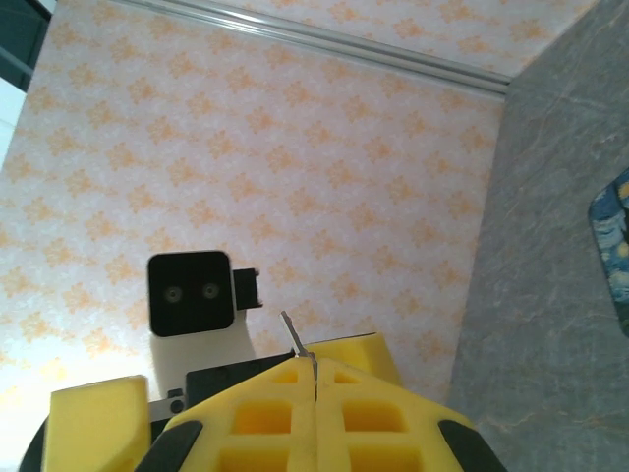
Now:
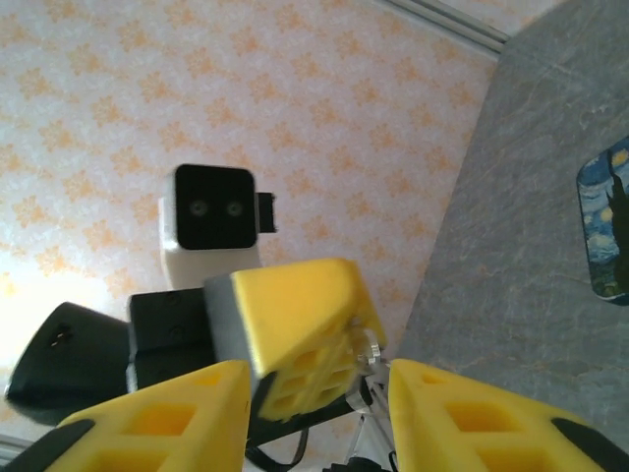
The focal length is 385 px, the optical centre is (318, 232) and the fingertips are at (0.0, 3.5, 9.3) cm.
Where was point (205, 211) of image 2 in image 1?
[181, 297]
